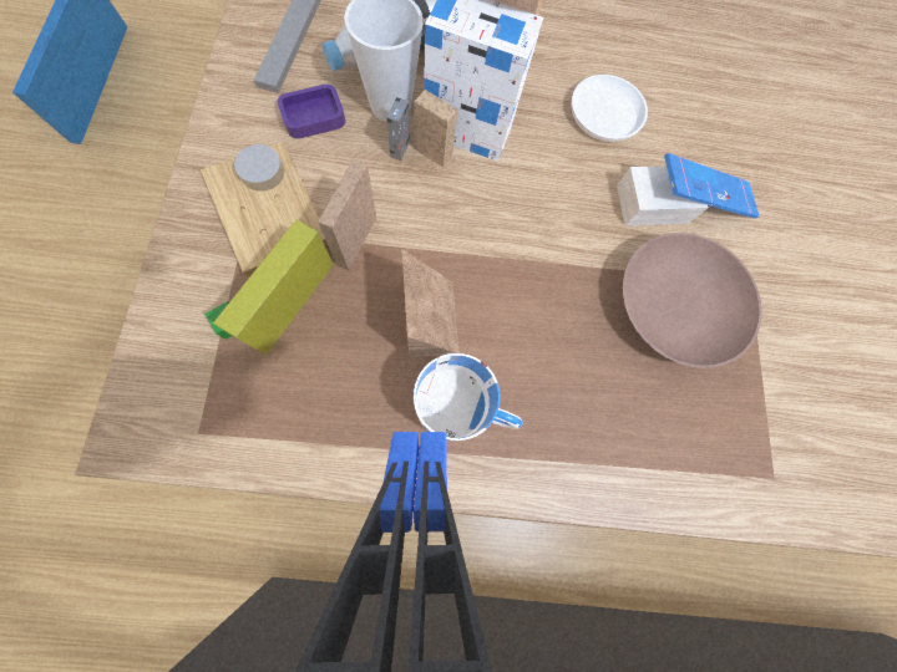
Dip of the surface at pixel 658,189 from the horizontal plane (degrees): 0°
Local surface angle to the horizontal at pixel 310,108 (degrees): 0°
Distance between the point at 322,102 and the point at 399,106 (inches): 5 in
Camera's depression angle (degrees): 75°
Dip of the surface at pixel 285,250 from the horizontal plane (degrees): 0°
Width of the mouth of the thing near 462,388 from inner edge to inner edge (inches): 3 in
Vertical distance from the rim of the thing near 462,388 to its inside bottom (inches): 3 in
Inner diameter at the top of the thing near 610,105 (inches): 4 in
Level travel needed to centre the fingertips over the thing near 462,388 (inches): 2 in
